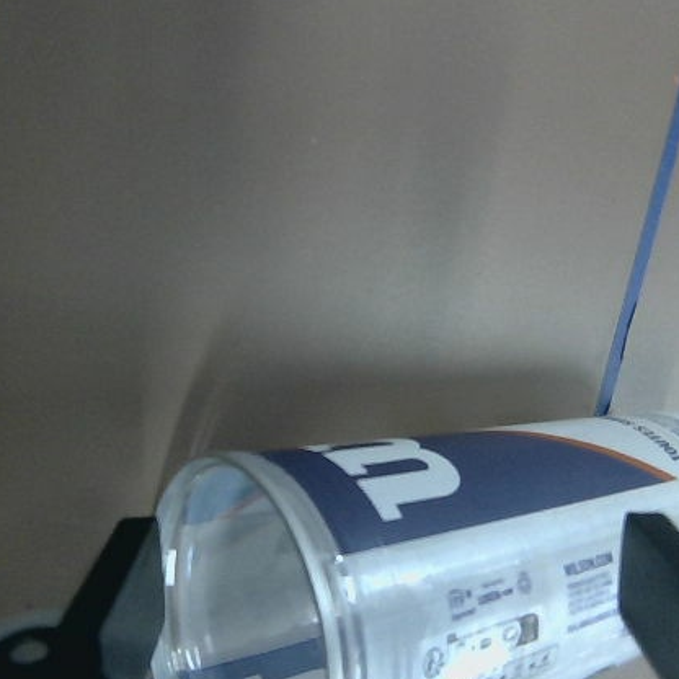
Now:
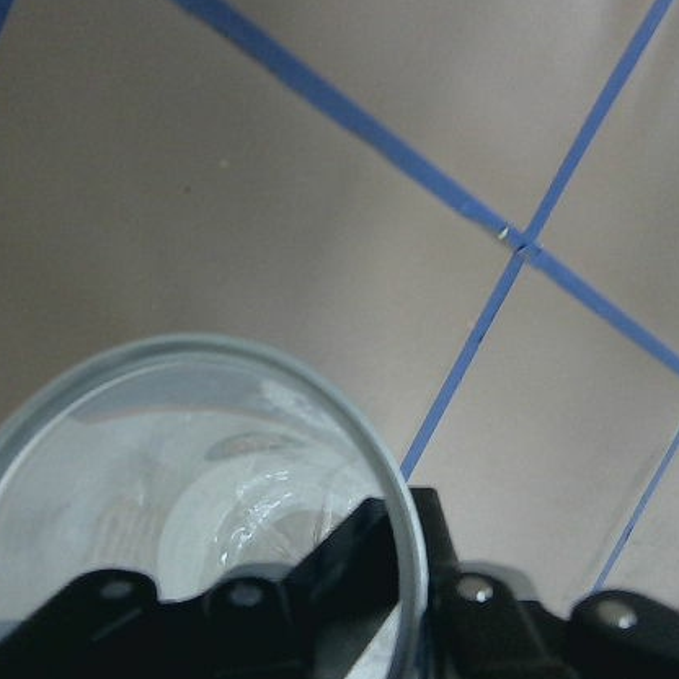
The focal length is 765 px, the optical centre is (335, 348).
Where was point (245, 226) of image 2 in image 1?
out of view
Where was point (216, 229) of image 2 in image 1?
[363, 5]
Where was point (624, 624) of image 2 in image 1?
on the gripper
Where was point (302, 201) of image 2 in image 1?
out of view
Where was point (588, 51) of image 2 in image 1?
out of view
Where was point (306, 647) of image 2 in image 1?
on the gripper
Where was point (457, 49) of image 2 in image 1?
out of view
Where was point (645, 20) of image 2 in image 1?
out of view
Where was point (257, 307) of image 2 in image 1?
[435, 112]
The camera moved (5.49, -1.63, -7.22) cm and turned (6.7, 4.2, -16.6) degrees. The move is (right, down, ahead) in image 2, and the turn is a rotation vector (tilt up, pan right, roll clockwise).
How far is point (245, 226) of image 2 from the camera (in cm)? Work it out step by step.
Match in image 1: out of view, so can't triangulate
Depth by eye ~ 27.3 cm
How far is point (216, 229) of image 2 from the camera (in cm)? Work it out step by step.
Match in image 1: (363, 5)
Lens distortion: small
With the camera's turn undone = (363, 5) rotated by (-6.7, -4.2, 16.6) degrees = (387, 121)
Parallax in x = 387 - 216 = 171 px
Pixels from centre = 387 - 335 = 52 px
Depth = (focal length * move right - pixels from centre * move ahead) / parallax = (765 * 5.49 - 52 * (-7.22)) / 171 = (4199.85 - (-375.44)) / 171 = 4575.29 / 171 = 26.8 cm
